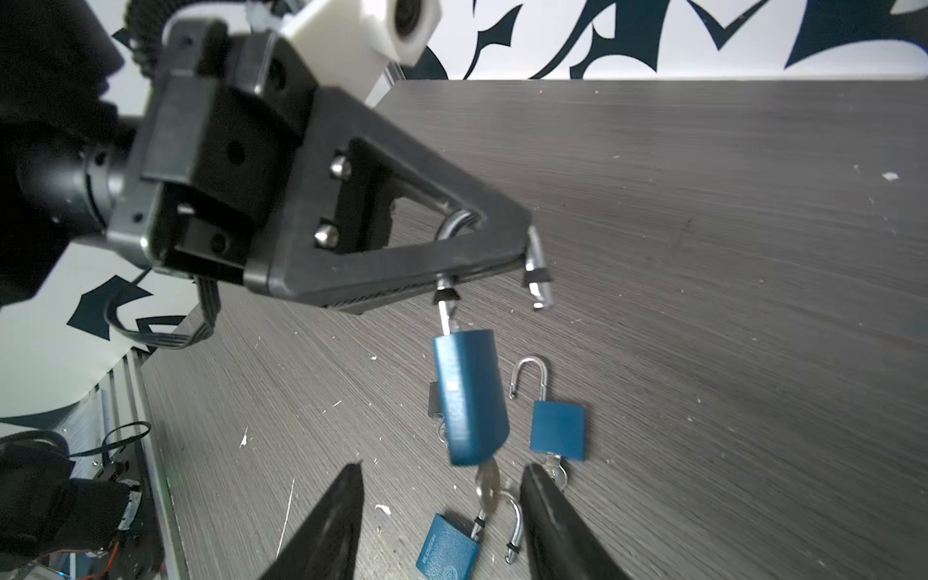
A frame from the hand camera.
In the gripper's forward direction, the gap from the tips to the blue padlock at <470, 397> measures 0.4 in.
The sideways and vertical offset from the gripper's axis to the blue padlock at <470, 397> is 0.3 in right and 0.8 in up.
